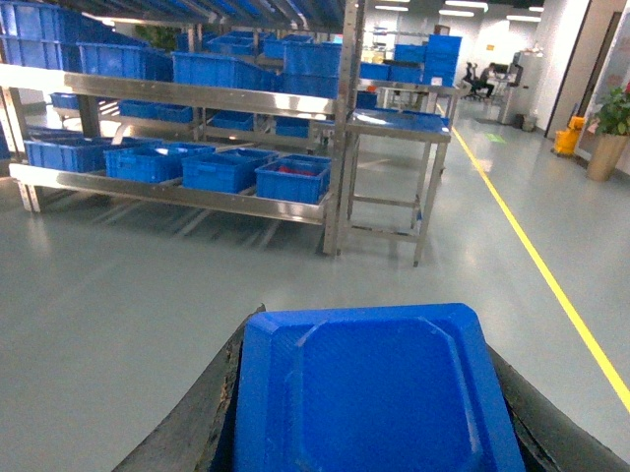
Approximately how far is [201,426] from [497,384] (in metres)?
0.051

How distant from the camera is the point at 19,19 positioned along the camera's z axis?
1966 mm

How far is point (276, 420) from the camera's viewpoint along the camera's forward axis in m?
0.063

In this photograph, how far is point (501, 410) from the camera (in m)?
0.066

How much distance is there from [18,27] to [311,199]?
5.536 ft

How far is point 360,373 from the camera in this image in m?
0.068

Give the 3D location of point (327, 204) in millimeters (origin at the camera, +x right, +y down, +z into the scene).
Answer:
(16, -231, 2218)

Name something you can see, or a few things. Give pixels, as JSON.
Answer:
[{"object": "small steel table", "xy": [399, 124]}, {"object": "bottom shelf", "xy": [177, 194]}]

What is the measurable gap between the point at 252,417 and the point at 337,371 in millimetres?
16

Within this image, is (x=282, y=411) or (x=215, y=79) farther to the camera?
(x=215, y=79)

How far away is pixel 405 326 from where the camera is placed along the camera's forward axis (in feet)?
0.233

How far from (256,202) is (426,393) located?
2.121 metres

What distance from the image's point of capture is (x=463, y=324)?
7.4 cm

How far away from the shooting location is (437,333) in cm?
7.2

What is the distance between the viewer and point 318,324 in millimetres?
70

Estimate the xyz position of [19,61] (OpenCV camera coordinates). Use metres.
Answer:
(-1.570, -0.951, 2.045)

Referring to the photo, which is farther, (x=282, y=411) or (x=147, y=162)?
(x=147, y=162)
